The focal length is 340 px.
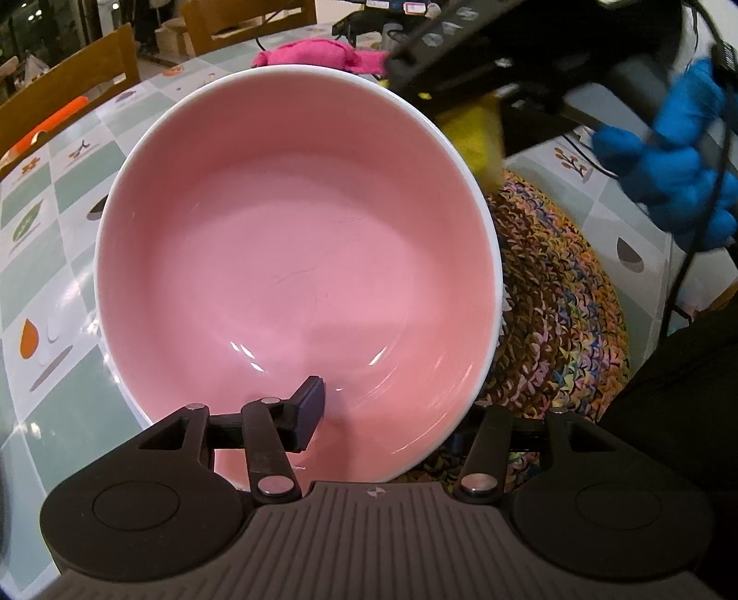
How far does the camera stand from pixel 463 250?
115 mm

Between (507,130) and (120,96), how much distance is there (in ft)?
1.995

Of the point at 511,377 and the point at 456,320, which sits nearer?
the point at 456,320

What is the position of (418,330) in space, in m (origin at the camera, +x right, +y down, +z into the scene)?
(0.016, 0.010, 0.137)

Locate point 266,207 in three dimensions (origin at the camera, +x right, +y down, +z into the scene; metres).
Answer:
(-0.051, -0.044, 0.146)

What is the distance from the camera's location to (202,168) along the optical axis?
12.8cm

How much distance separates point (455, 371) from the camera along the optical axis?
0.114 metres

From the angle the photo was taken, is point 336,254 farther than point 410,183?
Yes

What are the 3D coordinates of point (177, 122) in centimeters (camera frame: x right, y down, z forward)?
(-7.7, -6.9, 10.3)

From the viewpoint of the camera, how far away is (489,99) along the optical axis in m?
0.131

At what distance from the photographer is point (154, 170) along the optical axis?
11.2 centimetres

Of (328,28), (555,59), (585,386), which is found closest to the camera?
(555,59)

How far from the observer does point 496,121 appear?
0.136 meters

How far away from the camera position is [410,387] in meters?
0.130

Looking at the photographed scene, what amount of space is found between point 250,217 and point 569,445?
150 mm

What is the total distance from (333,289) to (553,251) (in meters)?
0.185

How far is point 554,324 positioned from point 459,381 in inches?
5.23

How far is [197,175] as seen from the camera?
130 mm

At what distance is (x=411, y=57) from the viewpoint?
0.099 meters

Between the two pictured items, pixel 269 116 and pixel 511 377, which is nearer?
pixel 269 116

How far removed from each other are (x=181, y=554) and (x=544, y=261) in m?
0.263

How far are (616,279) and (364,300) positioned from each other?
9.11 inches

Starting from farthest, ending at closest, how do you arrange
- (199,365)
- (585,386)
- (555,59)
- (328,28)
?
(328,28)
(585,386)
(199,365)
(555,59)
